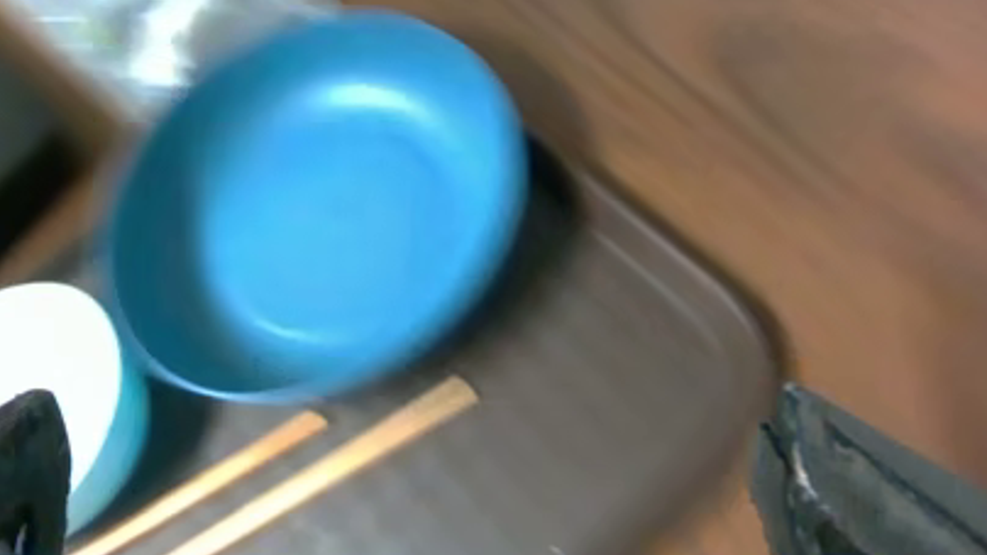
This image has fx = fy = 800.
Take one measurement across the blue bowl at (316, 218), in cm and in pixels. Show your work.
Actual size ≈ 20.1 cm
Opposite edges: (124, 326), (510, 100)
Size in the image = √((510 - 124)² + (326 - 100)²) = 447 px
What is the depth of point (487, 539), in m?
0.305
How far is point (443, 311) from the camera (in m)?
0.314
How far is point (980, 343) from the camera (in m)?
0.293
